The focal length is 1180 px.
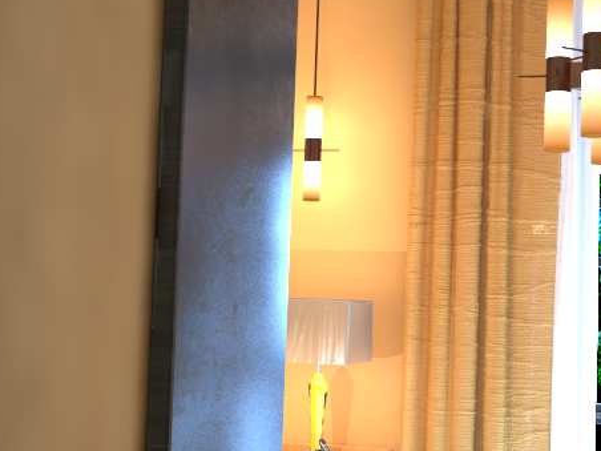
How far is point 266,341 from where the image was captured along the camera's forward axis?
2236mm

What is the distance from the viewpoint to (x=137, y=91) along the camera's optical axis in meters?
1.76

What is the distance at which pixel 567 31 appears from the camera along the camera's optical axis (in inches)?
157

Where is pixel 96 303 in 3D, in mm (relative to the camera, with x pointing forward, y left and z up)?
(1639, 283, -109)

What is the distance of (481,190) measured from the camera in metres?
5.77

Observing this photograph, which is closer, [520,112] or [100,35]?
[100,35]

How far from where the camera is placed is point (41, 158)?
4.88ft

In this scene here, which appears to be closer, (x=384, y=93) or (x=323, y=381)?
(x=323, y=381)

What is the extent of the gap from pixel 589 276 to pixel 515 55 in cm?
114

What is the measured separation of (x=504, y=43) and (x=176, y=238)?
4229 mm

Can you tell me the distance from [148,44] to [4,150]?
0.45 m

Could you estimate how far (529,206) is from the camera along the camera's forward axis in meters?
5.72

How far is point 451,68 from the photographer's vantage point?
19.1ft

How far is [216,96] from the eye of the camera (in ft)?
6.44

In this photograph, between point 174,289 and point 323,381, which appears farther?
point 323,381

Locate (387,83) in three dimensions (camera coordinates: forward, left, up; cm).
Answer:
(613, -45, 74)

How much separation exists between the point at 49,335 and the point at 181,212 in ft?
1.23

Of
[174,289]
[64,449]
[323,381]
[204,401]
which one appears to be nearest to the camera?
[64,449]

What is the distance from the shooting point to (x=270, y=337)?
89.0 inches

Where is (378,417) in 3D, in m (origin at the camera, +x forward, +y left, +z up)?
(6.01, -0.40, -0.98)

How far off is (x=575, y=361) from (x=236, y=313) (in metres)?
3.90

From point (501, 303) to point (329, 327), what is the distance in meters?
0.88

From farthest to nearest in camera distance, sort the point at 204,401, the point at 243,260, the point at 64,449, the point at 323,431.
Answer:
the point at 323,431 > the point at 243,260 > the point at 204,401 > the point at 64,449
